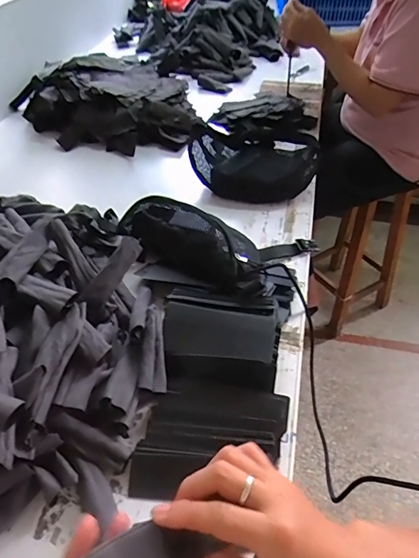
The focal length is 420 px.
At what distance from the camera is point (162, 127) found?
40.37 inches

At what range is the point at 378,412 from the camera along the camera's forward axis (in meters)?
1.384

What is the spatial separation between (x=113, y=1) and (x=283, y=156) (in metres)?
1.251

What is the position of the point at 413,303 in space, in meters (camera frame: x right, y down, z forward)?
(0.824, 0.099, 1.681)

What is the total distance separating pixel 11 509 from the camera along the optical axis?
43.7 cm

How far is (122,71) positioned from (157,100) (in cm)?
18.0

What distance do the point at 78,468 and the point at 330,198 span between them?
39.16 inches

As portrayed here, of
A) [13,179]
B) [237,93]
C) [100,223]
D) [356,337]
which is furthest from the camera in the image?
[356,337]

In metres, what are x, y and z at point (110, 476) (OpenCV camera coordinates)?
(-0.113, 0.225, 0.475)

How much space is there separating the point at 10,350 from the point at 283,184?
634 millimetres

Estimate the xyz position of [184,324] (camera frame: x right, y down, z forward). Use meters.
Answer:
(-0.035, 0.062, 0.569)

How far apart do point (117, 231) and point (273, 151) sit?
1.255 ft

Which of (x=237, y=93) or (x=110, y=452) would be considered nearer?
(x=110, y=452)

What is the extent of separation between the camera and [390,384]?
1.444 metres

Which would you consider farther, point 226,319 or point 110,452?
point 226,319

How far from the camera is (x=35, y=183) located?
1.021 m

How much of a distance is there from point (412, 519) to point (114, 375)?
3.526 feet

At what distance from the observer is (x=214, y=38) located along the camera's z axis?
4.329ft

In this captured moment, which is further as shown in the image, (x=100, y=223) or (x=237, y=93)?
(x=237, y=93)

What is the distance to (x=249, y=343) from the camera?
0.543 meters

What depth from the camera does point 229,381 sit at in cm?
53.3

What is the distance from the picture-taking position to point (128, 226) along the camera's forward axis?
76.1 cm

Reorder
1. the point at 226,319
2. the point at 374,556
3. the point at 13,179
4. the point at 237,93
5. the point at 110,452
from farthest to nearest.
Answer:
the point at 237,93 > the point at 13,179 > the point at 226,319 > the point at 110,452 > the point at 374,556
